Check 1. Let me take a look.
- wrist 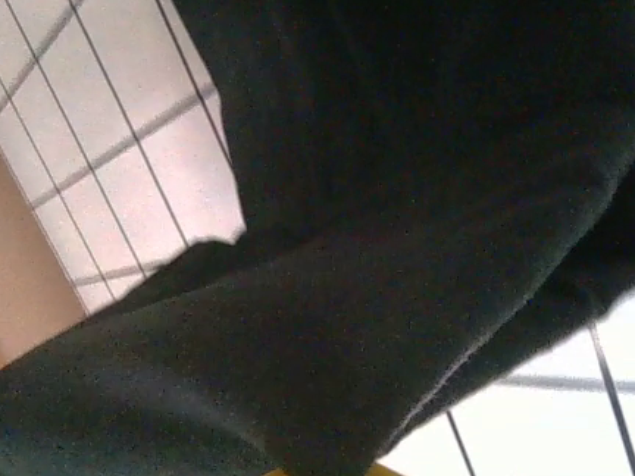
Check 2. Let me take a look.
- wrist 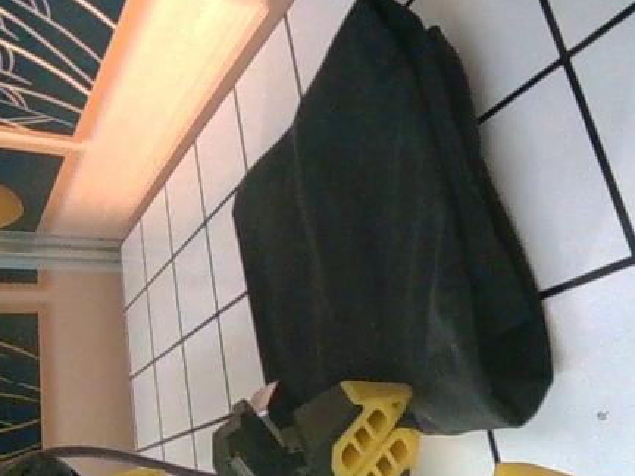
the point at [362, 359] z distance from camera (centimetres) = 33.8
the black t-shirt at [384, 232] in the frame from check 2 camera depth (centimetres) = 30.5
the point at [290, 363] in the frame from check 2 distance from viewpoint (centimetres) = 42.9
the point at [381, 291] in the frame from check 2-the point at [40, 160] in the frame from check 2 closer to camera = point at [381, 291] in the frame from check 2
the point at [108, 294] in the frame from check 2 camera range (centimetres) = 88.2
